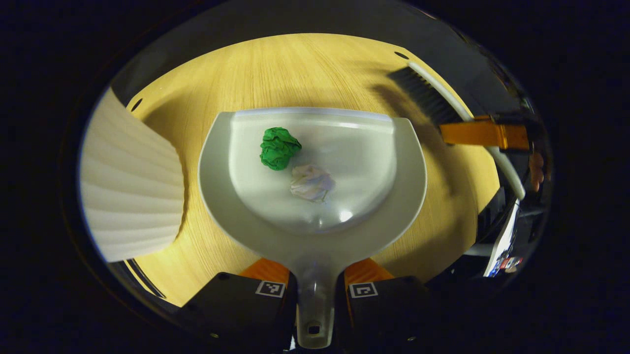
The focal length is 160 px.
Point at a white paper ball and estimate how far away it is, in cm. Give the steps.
Position in the image: (312, 182)
Endpoints: (292, 175), (331, 190)
Size in the image = √((331 - 292)² + (190 - 175)²) = 42 px
Physical size ≈ 3.6 cm
Depth = focal length · physical size / size in the image = 160 · 3.6 / 42 = 13.7 cm
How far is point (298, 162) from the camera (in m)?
0.139
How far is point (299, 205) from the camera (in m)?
0.134
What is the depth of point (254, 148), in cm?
13.9
